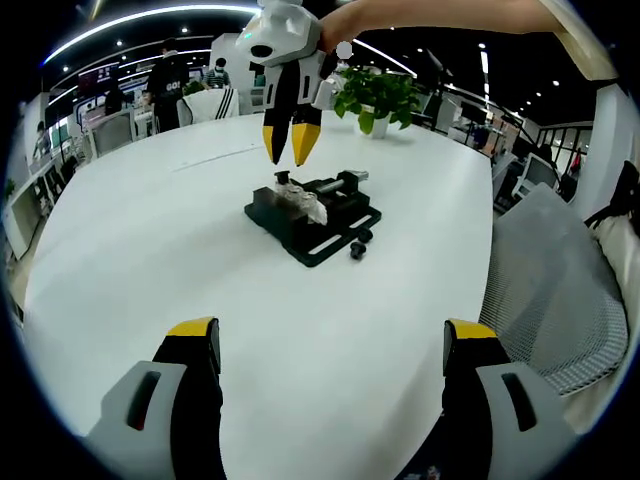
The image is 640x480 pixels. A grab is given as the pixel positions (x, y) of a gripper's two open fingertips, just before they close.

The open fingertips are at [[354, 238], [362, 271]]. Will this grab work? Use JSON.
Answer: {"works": true}

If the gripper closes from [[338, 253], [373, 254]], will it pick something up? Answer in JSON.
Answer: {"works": true}

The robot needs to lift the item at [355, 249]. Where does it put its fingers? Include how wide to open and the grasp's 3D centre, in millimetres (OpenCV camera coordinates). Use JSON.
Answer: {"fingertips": [[339, 248], [372, 258]], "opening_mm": 40, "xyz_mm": [32, 23, 239]}

